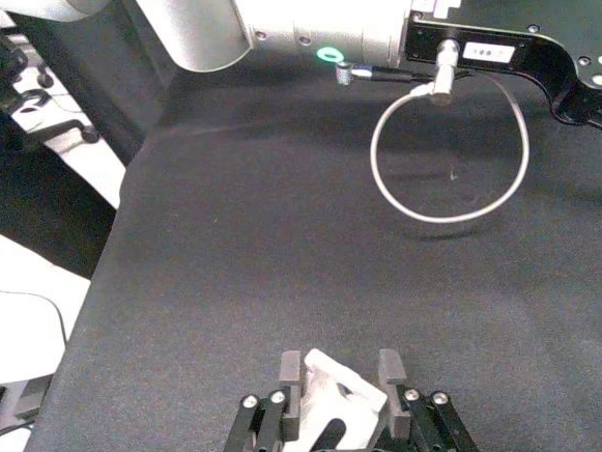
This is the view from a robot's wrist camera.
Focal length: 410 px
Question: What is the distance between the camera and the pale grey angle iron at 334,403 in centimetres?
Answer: approximately 15.6 centimeters

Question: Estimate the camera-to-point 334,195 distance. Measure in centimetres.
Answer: approximately 27.4 centimeters

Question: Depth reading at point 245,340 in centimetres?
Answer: approximately 21.5 centimeters

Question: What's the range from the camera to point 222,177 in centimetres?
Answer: approximately 29.9 centimeters

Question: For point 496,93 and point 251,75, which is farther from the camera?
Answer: point 251,75

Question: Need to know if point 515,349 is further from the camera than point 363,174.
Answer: no

